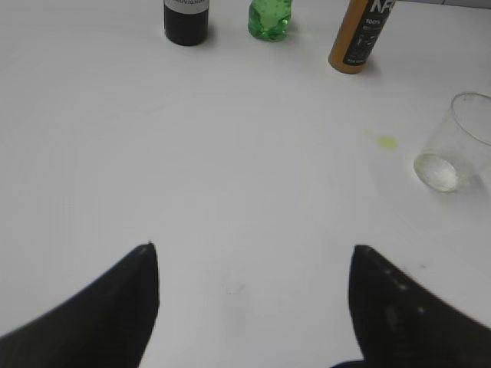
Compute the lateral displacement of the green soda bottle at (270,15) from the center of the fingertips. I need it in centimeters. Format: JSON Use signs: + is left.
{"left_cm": -2.5}
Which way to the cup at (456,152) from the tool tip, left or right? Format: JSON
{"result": "right"}
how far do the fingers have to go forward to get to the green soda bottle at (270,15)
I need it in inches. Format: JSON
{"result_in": 17.1}
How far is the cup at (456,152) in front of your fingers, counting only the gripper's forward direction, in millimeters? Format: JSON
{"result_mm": 244}
